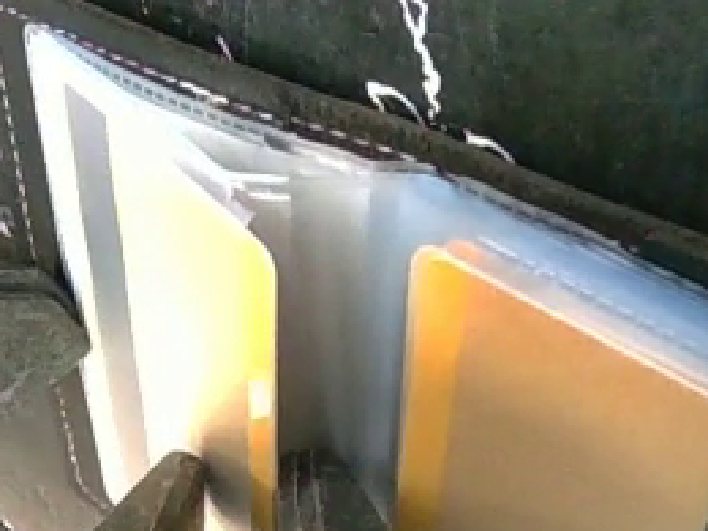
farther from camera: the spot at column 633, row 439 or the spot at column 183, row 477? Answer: The spot at column 183, row 477.
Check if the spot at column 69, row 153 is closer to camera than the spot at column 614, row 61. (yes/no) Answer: No.
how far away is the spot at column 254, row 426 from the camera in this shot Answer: 0.141 meters.
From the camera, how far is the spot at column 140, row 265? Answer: 0.150 meters.
